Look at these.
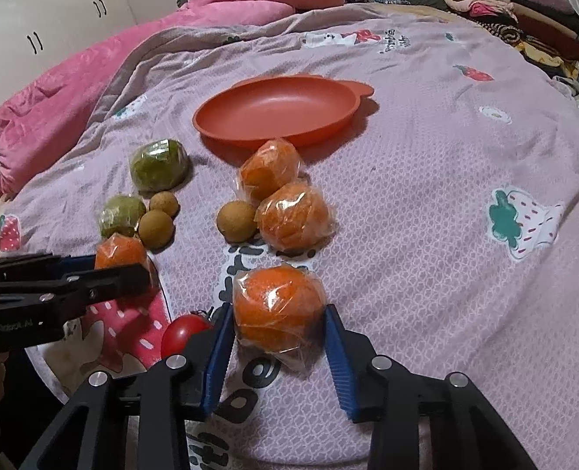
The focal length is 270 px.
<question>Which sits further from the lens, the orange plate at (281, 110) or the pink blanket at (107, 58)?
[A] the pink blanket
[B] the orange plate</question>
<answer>[A]</answer>
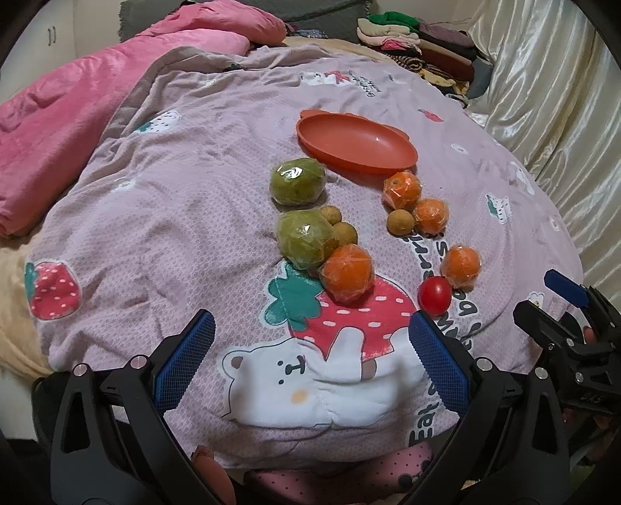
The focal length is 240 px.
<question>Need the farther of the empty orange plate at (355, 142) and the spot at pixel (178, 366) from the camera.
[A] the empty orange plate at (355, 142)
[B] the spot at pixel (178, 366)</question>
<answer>[A]</answer>
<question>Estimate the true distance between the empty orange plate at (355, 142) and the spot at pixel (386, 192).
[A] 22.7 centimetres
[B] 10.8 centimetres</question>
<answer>[B]</answer>
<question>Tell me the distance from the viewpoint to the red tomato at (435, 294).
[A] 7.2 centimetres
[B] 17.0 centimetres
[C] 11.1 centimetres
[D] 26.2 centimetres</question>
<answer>[B]</answer>
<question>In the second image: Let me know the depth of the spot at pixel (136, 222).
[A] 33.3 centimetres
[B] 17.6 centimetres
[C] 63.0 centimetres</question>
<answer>[B]</answer>
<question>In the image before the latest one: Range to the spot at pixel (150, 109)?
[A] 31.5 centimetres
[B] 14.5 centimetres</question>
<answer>[A]</answer>
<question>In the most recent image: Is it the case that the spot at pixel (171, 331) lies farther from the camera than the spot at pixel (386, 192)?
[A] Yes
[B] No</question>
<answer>[B]</answer>
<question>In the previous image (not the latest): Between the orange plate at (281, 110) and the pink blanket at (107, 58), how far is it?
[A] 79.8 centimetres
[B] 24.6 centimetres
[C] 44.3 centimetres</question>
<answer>[C]</answer>
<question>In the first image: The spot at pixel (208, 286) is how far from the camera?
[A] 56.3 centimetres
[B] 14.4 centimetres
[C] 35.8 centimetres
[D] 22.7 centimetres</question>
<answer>[B]</answer>
